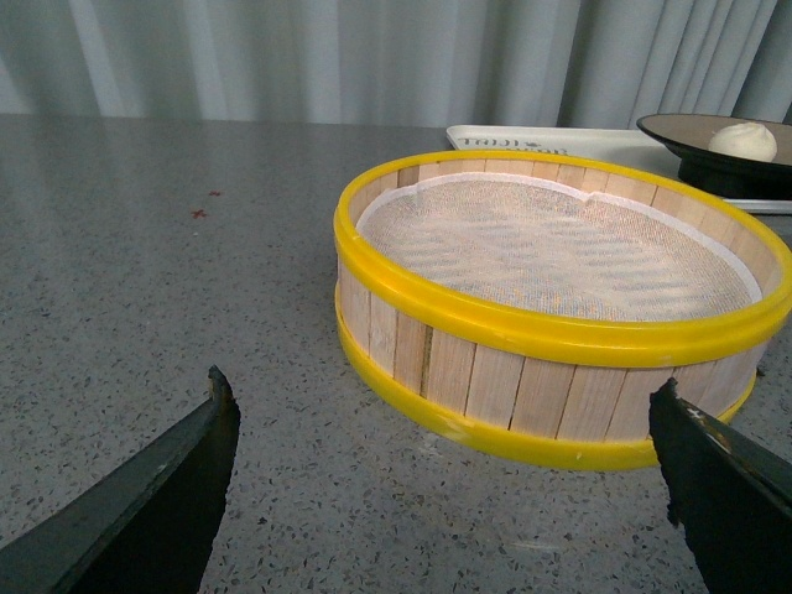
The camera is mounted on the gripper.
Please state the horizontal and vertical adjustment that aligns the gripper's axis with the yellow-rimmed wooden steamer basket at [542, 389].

The alignment correction needed for the yellow-rimmed wooden steamer basket at [542, 389] in the gripper's frame is 4.4 centimetres to the right and 4.6 centimetres down.

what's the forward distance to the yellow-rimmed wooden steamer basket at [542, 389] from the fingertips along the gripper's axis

The forward offset of the yellow-rimmed wooden steamer basket at [542, 389] from the gripper's fingertips along the gripper's axis is 6.1 centimetres.

